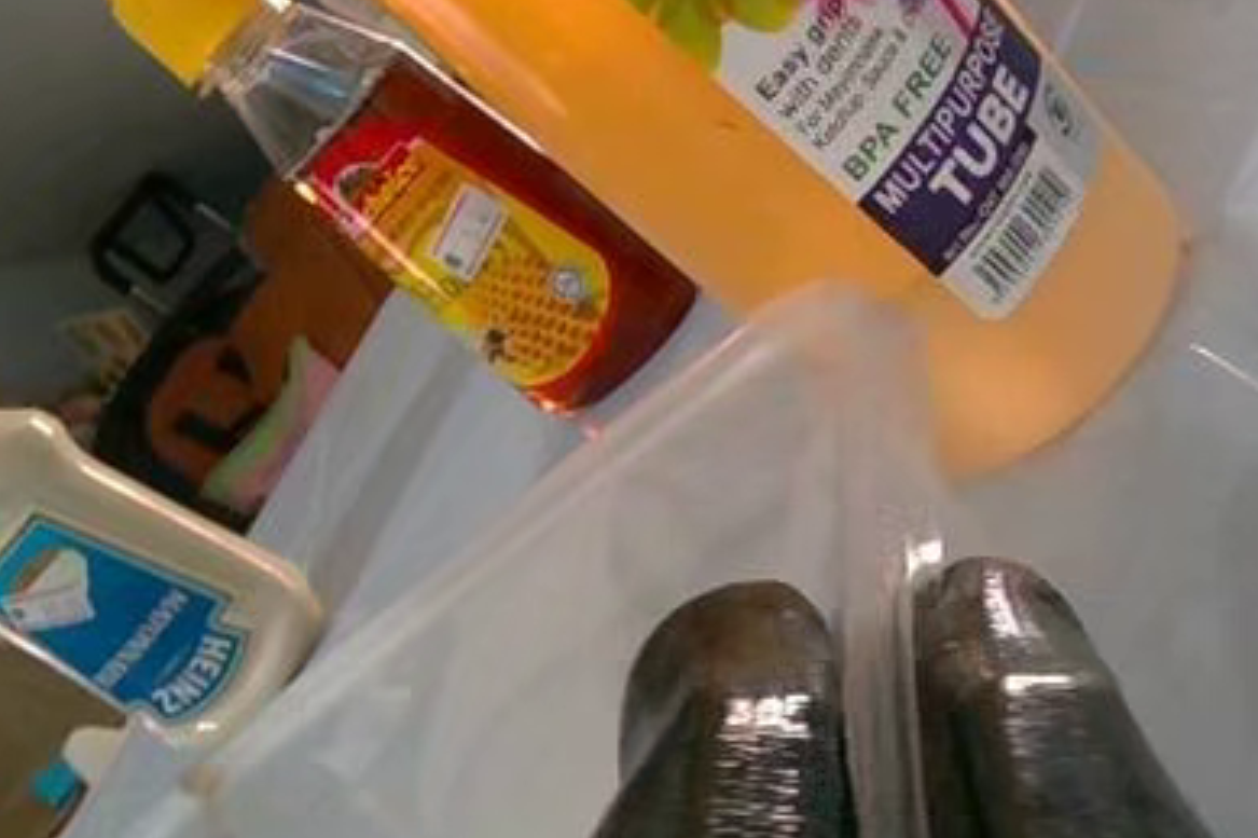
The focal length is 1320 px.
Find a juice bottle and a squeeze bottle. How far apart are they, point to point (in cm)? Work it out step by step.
Juice bottle: at (431, 186), depth: about 29.4 cm
Squeeze bottle: at (726, 14), depth: about 15.2 cm
Gap across the image: about 7.3 cm
Depth gap = 29.4 - 15.2 = 14.2 cm
Straight-line distance = sqrt(gap across the image^2 + depth gap^2) = sqrt(7.3^2 + 14.2^2) = 16.0 cm
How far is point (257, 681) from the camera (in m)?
0.394
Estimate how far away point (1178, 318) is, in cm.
18.0
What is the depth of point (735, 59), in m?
0.155
